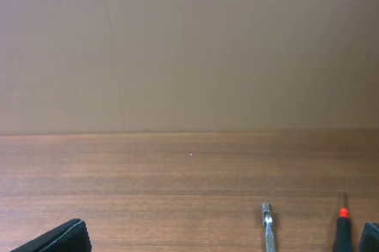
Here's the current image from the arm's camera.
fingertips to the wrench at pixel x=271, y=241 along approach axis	17.7 centimetres
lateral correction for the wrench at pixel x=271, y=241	Right
